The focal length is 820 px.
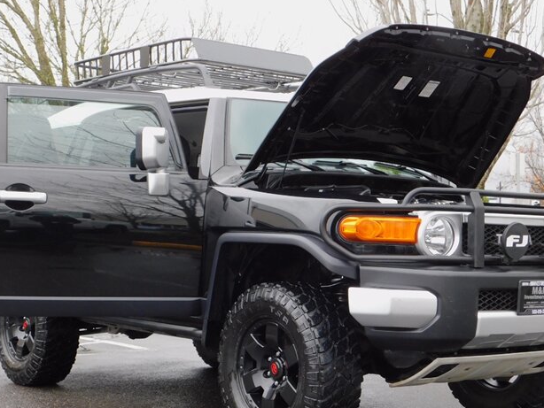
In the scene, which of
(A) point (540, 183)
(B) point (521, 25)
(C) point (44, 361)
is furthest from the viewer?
(A) point (540, 183)

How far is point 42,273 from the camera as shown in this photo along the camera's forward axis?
4801mm

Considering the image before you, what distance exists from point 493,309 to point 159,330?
2220mm

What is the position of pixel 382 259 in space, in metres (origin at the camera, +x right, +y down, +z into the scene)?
(0.52, 0.26, 3.88)

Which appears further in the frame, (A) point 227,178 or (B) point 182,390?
(B) point 182,390

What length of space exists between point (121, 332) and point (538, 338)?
9.92 ft

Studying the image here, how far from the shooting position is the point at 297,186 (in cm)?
489

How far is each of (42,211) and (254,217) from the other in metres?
1.29

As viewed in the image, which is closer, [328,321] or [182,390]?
[328,321]

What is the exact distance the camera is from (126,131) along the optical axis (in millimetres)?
5160

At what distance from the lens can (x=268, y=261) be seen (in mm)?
4715

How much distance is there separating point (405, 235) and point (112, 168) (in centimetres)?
193

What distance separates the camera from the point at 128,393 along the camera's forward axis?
20.1 ft

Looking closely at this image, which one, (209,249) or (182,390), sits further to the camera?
(182,390)

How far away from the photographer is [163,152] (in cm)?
463

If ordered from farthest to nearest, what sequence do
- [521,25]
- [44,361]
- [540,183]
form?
[540,183] → [521,25] → [44,361]

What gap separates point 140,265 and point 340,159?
1.41 meters

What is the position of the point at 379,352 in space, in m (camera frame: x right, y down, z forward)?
(0.57, 0.79, 4.30)

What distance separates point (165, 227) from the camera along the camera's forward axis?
15.9 feet

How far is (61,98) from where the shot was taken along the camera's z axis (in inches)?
202

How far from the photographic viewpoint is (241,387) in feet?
14.6

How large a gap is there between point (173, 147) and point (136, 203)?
0.46m

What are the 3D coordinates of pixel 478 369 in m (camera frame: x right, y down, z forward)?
(1.04, 0.83, 4.11)
